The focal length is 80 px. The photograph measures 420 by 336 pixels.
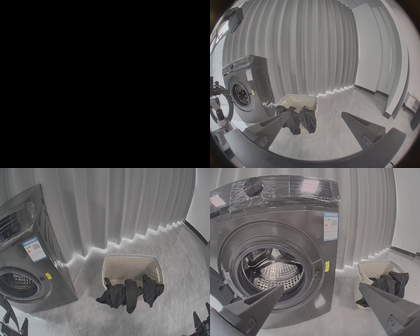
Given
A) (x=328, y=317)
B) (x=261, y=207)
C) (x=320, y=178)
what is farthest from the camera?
(x=328, y=317)

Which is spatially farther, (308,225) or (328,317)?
(328,317)

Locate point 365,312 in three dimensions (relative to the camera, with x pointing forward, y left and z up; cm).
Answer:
(49.7, -40.7, -51.6)

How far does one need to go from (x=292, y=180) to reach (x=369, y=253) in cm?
160.0

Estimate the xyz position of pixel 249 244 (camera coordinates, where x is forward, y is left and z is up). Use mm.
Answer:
(221, 217, 21)

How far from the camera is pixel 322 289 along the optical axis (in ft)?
1.336

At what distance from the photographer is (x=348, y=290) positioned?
763 millimetres

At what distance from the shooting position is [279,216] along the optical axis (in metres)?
0.217

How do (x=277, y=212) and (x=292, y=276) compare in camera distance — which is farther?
(x=292, y=276)

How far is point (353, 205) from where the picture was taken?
2.598 ft

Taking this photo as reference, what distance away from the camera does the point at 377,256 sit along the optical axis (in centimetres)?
134.8

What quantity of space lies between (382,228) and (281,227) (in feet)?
5.580

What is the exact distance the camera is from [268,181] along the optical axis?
6.46 inches

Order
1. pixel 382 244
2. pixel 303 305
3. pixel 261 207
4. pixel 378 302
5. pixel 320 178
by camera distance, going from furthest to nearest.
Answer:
pixel 382 244 → pixel 303 305 → pixel 320 178 → pixel 261 207 → pixel 378 302

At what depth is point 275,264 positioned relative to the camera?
0.578m

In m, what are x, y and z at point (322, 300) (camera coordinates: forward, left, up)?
(0.448, -0.042, -0.296)

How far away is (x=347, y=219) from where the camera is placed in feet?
2.599

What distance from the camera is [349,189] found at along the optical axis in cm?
65.1

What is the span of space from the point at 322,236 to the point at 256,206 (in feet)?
0.782

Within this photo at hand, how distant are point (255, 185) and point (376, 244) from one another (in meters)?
1.686

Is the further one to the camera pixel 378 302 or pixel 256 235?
pixel 256 235

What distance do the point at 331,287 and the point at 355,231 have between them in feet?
2.579

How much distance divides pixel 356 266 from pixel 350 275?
0.795 feet
